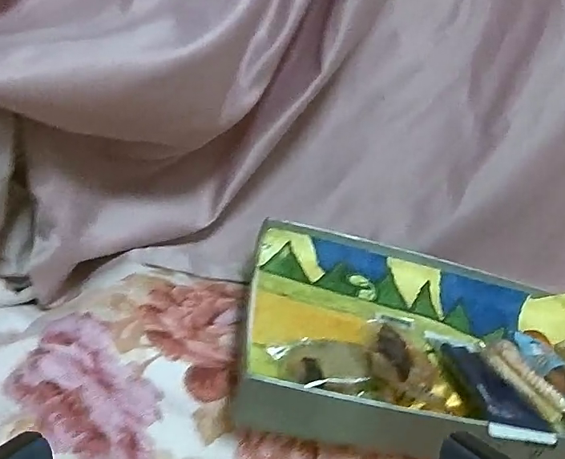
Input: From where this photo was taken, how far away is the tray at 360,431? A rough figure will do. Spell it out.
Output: thirty-one centimetres
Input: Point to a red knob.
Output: no red knob in view
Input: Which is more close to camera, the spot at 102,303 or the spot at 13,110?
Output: the spot at 13,110
